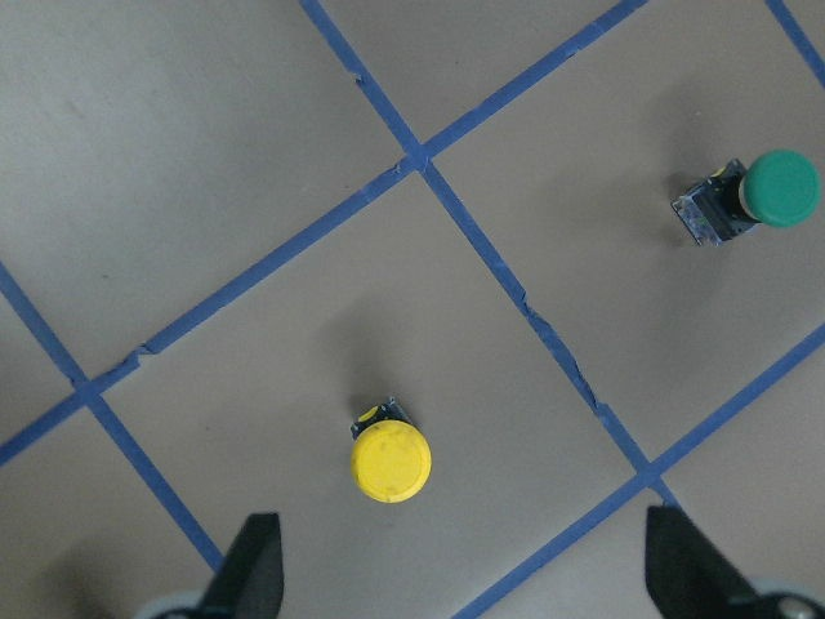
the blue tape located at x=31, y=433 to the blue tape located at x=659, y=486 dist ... 0.38 m
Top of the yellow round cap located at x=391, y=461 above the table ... 0.08 m
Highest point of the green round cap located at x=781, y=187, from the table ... 0.08 m
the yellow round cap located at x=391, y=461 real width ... 0.04 m
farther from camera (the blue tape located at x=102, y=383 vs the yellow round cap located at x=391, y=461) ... the blue tape
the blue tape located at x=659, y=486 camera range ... 0.37 m
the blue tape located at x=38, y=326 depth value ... 0.35 m
